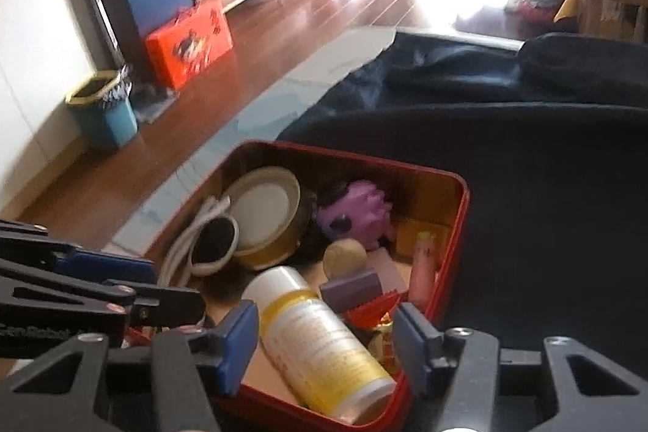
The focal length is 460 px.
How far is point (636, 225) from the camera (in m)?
0.313
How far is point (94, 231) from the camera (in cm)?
148.7
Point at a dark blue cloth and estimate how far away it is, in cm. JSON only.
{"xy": [647, 216], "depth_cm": 31.6}
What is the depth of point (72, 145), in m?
1.814
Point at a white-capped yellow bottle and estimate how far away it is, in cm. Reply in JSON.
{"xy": [321, 360], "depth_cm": 22.4}
